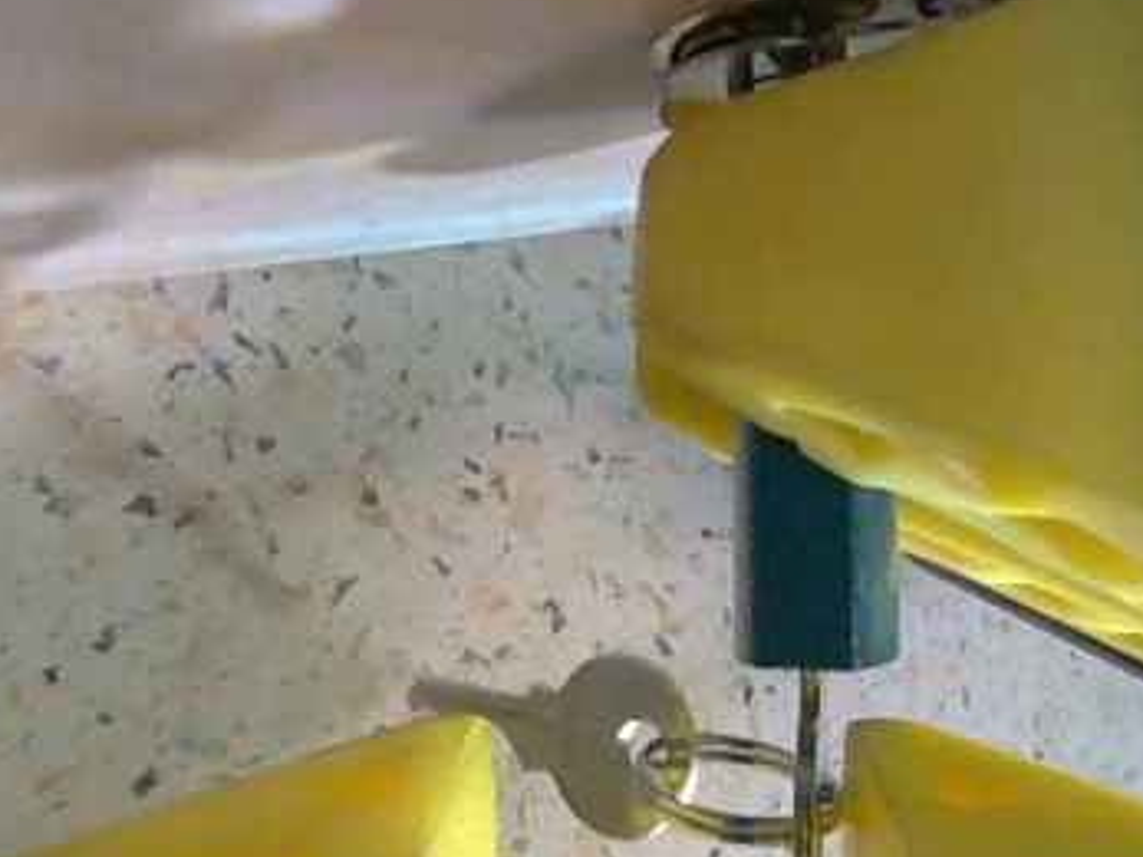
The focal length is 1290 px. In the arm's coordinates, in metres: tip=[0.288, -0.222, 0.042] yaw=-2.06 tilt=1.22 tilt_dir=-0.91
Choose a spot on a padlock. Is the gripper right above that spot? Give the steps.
Padlock: at (818, 555)
Going straight down, the gripper lands at: (666, 786)
Gap right in the image ~ -0.006 m, ignoring height (the point only appears right of the landing spot because of the viewpoint)
Gap up in the image ~ 0.011 m
Image right, in the arm's axes = (cos(yaw), sin(yaw)) = (cos(-2.06), sin(-2.06)) = (-0.470, -0.883)
Image up, in the arm's axes = (-sin(yaw), cos(yaw)) = (0.883, -0.470)
Move = gap right * image right + gap up * image up = -0.006 * (-0.470, -0.883) + 0.011 * (0.883, -0.470) = (0.013, 0.000) m
New position = tip + move = (0.288, -0.222) + (0.013, 0.000) = (0.301, -0.222) m
Length of the move = sqrt(0.013**2 + 0.000**2) = 0.013 m
Lined up (within 0.02 m)? 0.013 < 0.02, so yes
